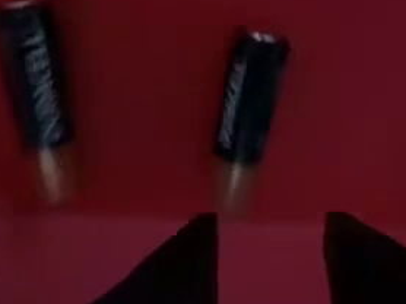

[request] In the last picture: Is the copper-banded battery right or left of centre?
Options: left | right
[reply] left
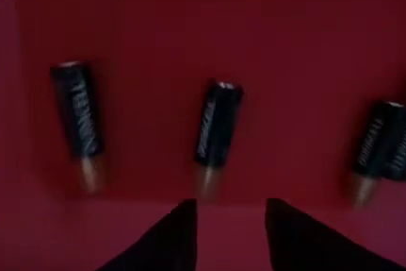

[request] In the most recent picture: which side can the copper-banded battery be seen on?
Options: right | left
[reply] left
